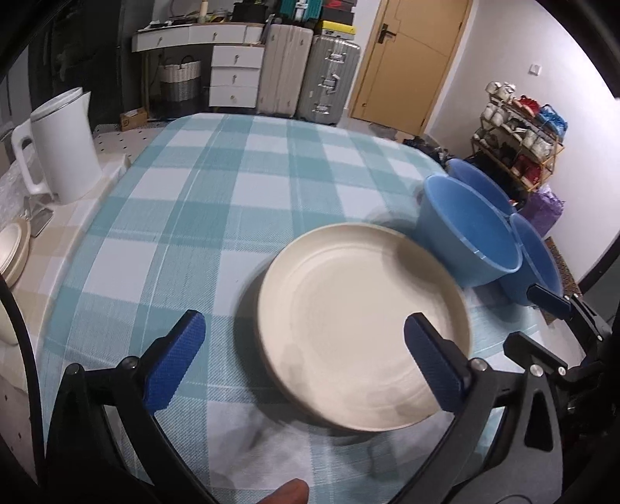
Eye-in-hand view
**Looking at this photo, what's the depth of pixel column 133, row 126?**
1427 mm.

**Tell me by how much pixel column 157, row 222 is farther from the camera than pixel column 340, row 409.**
111 mm.

**From the camera's point of view, is pixel column 148, row 358 more than 100 mm away?**
Nope.

**in the picture how much farther away pixel column 466, row 285 is than pixel column 243, row 321**
55 mm.

**I'd like to know the distance between pixel column 133, row 126 and pixel column 281, row 273.**
2121 mm.

**What's the camera depth reading for pixel column 281, row 273?**
226 mm.

**In the actual world, pixel column 340, row 409 is how far from pixel column 157, row 222?**
296 mm.

